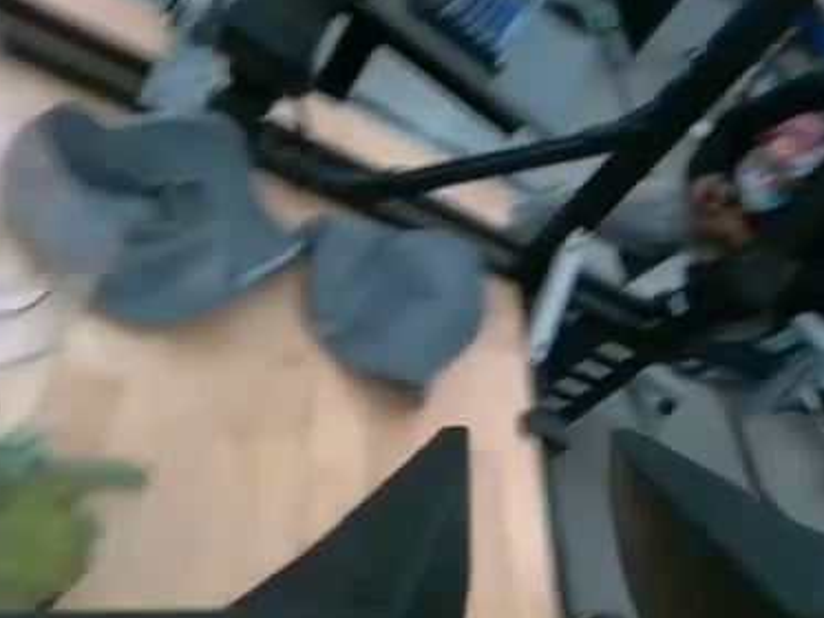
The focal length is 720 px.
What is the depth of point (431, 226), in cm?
82.1
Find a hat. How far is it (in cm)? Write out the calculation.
Location: (157, 197)
Opposite edges: (92, 117), (197, 316)
Apparent size = sqrt((197 - 92)^2 + (316 - 117)^2) = 225 px
Actual size ≈ 17.8 cm
Depth = focal length * actual size / apparent size = 720 * 17.8 / 225 = 57.0 cm
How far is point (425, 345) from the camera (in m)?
0.637
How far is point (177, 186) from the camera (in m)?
0.605
